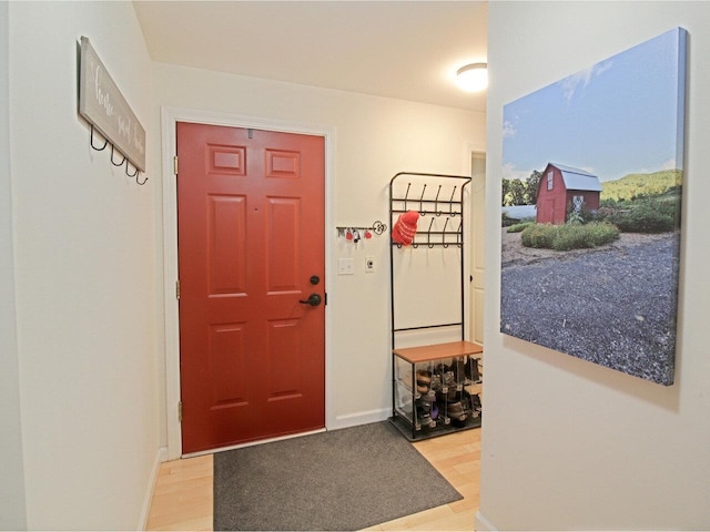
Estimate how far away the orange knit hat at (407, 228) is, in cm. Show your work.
Endpoints: (410, 210), (399, 246)
Real size ~ 26.6 cm
Apparent size = sqrt((410 - 399)**2 + (246 - 210)**2) = 38 px
Focal length ~ 400 px
Distance from the camera = focal length * real size / apparent size = 400 * 26.6 / 38 = 280.0 cm
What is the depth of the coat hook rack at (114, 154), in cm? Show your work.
Endpoints: (89, 134), (145, 184)
Real size ~ 27.3 cm
Apparent size = sqrt((145 - 89)**2 + (184 - 134)**2) = 75 px
Distance from the camera = focal length * real size / apparent size = 400 * 27.3 / 75 = 145.6 cm
